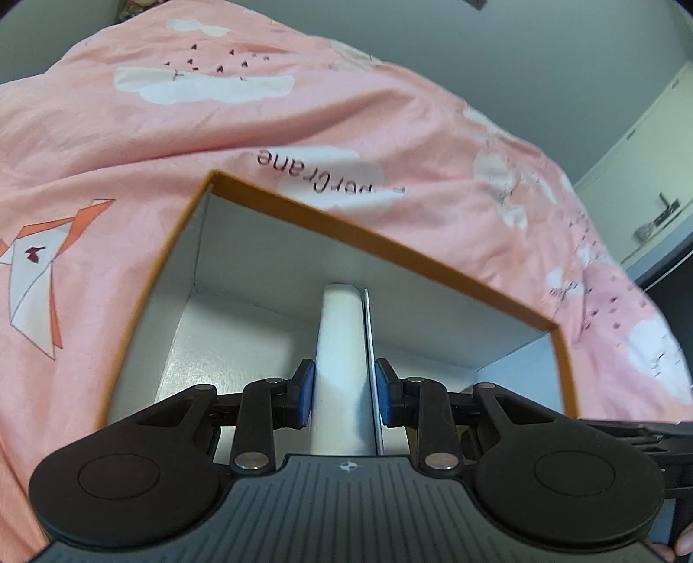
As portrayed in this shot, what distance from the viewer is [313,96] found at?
0.339 metres

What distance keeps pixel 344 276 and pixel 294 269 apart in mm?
33

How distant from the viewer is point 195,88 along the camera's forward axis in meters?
0.285

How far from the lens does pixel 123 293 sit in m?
0.186

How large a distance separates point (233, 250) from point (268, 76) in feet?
0.953

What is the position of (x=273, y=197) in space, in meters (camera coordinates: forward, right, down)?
(0.161, -0.039, -0.047)

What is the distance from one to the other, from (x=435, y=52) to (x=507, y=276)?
170.0 centimetres

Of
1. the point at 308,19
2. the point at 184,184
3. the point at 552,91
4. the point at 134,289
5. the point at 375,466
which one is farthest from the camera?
the point at 552,91

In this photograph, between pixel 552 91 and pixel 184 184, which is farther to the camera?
pixel 552 91

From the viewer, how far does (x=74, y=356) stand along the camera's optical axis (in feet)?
0.489

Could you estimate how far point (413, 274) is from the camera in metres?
0.207

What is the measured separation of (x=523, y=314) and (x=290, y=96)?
33.9 centimetres

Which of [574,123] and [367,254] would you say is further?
[574,123]

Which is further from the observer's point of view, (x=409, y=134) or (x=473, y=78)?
(x=473, y=78)

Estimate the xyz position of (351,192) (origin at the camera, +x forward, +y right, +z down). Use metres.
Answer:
(0.346, 0.004, -0.105)

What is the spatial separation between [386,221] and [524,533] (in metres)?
0.330

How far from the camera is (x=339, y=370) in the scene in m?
0.137

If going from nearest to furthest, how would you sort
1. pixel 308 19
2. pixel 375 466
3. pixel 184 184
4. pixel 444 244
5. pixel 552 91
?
1. pixel 375 466
2. pixel 184 184
3. pixel 444 244
4. pixel 308 19
5. pixel 552 91

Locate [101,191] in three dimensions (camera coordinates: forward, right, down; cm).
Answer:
(20.1, -20.5, -8.0)

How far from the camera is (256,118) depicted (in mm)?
287

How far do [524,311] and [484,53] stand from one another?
194.0 cm

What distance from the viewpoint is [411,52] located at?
57.64 inches

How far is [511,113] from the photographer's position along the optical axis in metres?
1.703
